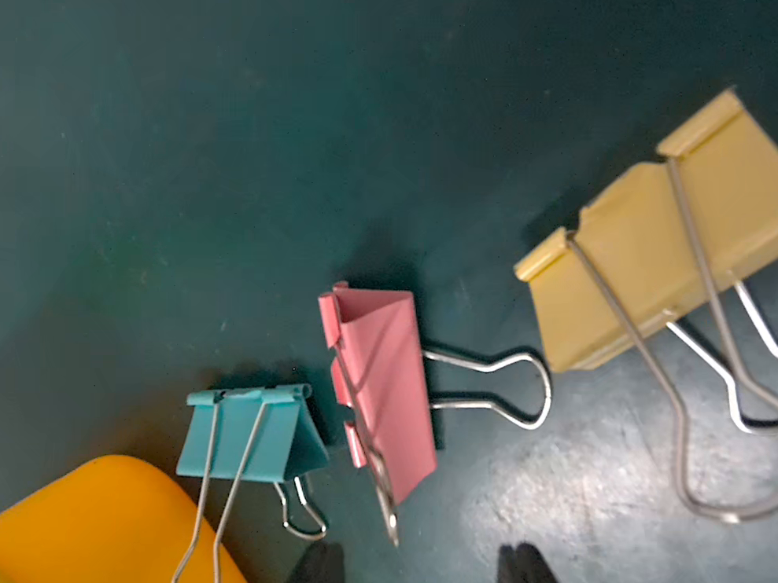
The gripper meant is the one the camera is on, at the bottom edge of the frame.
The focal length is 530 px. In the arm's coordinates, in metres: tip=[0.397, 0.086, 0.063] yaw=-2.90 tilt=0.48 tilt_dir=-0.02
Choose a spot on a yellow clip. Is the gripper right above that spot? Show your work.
Yellow clip: at (666, 232)
Where the gripper would land: (411, 576)
Error right in the picture ≈ 0.032 m
Error up in the picture ≈ 0.055 m
Picture right, in the arm's axes = (cos(yaw), sin(yaw)) = (cos(-2.90), sin(-2.90)) = (-0.971, -0.239)
Picture up, in the arm's axes = (-sin(yaw), cos(yaw)) = (0.239, -0.971)
Move = error right * picture right + error up * picture up = 0.032 * (-0.971, -0.239) + 0.055 * (0.239, -0.971) = (-0.018, -0.061) m
Target = tip + move = (0.397, 0.086) + (-0.018, -0.061) = (0.379, 0.025) m
Distance to move = sqrt((-0.018)^2 + (-0.061)^2) = 0.064 m
Lined up (within 0.02 m)? 0.064 >= 0.02, so no
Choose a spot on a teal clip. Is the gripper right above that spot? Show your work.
Teal clip: at (250, 430)
Where the gripper would land: (411, 576)
Error right in the picture ≈ -0.076 m
Error up in the picture ≈ -0.020 m, ignoring height (the point only appears above the landing spot because of the viewpoint)
Picture right, in the arm's axes = (cos(yaw), sin(yaw)) = (cos(-2.90), sin(-2.90)) = (-0.971, -0.239)
Picture up, in the arm's axes = (-sin(yaw), cos(yaw)) = (0.239, -0.971)
Move = error right * picture right + error up * picture up = -0.076 * (-0.971, -0.239) + (-0.020) * (0.239, -0.971) = (0.069, 0.038) m
Target = tip + move = (0.397, 0.086) + (0.069, 0.038) = (0.466, 0.124) m
Distance to move = sqrt(0.069^2 + 0.038^2) = 0.079 m
Lined up (within 0.02 m)? 0.079 >= 0.02, so no
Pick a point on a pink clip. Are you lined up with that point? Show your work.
Pink clip: at (389, 386)
Where the gripper would land: (411, 576)
Error right in the picture ≈ -0.026 m
Error up in the picture ≈ 0.008 m
Picture right, in the arm's axes = (cos(yaw), sin(yaw)) = (cos(-2.90), sin(-2.90)) = (-0.971, -0.239)
Picture up, in the arm's axes = (-sin(yaw), cos(yaw)) = (0.239, -0.971)
Move = error right * picture right + error up * picture up = -0.026 * (-0.971, -0.239) + 0.008 * (0.239, -0.971) = (0.027, -0.002) m
Target = tip + move = (0.397, 0.086) + (0.027, -0.002) = (0.424, 0.084) m
Distance to move = sqrt(0.027^2 + (-0.002)^2) = 0.027 m
Lined up (within 0.02 m)? 0.027 >= 0.02, so no
